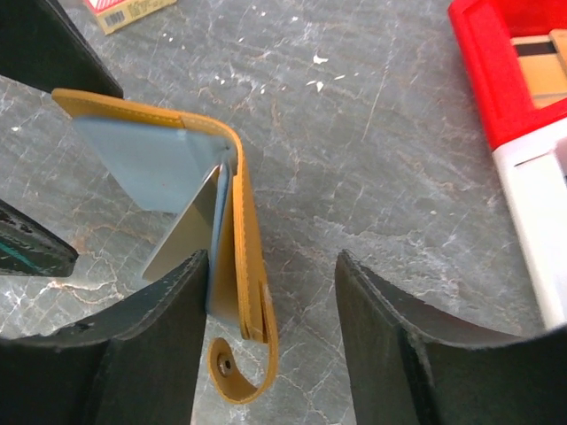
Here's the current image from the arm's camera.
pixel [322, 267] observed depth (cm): 23.4
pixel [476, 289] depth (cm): 23.0
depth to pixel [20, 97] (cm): 27.8
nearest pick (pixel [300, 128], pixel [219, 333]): pixel [219, 333]
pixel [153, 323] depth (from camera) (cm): 8.0
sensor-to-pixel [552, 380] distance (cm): 3.8
